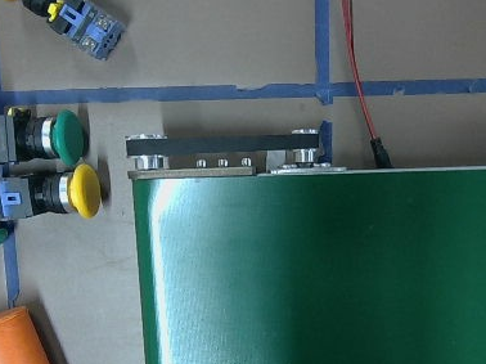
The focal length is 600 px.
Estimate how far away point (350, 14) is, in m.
0.414
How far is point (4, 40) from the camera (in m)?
0.432
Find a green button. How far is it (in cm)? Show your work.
Location: (66, 131)
Edges: (68, 111), (68, 165)
Size in pixels = 165 − 111 = 54 px
Physical size ≈ 3.7 cm
Distance = focal length × physical size ÷ size in pixels = 600 × 3.7 ÷ 54 = 41.1 cm
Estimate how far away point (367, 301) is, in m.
0.372
